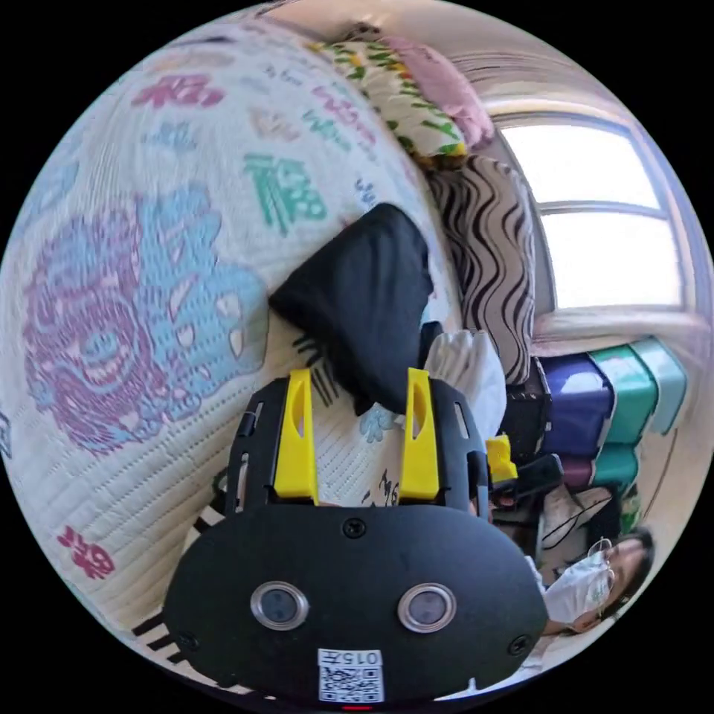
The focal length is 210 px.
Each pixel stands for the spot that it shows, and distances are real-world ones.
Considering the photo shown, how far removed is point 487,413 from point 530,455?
0.97 meters

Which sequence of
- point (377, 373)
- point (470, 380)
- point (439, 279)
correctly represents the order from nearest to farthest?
point (377, 373)
point (470, 380)
point (439, 279)

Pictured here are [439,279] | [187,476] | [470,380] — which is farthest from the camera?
[439,279]

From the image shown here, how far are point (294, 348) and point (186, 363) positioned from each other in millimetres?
94

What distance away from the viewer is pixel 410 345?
0.846 ft

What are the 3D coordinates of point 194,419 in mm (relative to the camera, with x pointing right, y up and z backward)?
(-112, -37, -112)

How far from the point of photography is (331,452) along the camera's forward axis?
0.21 meters

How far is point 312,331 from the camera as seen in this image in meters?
0.18

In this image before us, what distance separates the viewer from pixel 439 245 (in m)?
0.71

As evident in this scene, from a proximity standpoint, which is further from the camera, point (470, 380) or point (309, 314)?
point (470, 380)

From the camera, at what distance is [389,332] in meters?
0.23

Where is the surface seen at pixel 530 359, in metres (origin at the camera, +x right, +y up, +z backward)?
(0.983, 0.028, -0.969)

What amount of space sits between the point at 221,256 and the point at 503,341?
0.97 meters

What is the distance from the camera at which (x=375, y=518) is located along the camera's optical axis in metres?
0.05

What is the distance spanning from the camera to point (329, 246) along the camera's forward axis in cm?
19.5

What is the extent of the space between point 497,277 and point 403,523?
963 mm

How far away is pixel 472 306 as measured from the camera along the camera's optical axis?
0.82 m

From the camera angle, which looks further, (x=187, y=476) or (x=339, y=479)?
(x=339, y=479)

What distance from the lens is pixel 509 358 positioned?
0.79 metres

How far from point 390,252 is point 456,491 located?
257mm

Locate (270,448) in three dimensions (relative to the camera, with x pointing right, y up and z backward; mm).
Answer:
(-35, -33, -73)

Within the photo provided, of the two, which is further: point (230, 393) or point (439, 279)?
point (439, 279)

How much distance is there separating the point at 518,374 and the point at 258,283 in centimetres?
105.8
